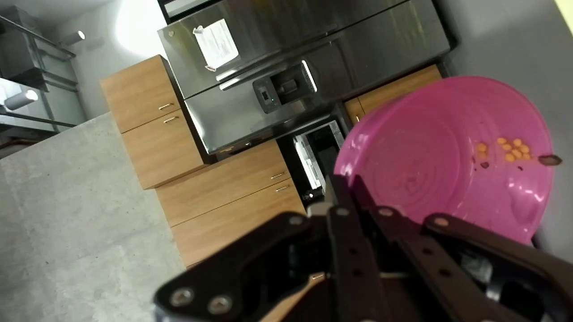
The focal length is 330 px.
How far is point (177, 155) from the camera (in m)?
2.40
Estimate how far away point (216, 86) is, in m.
2.20
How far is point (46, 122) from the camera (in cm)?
430.9
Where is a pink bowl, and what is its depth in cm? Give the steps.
Pixel: (412, 148)
Edge pixels: (357, 124), (552, 179)
Apparent span = sqrt((552 - 357)^2 + (179 - 124)^2) = 203 px
Physical span ≈ 11.1 cm
Depth = focal length * physical span / apparent span = 330 * 11.1 / 203 = 18.0 cm
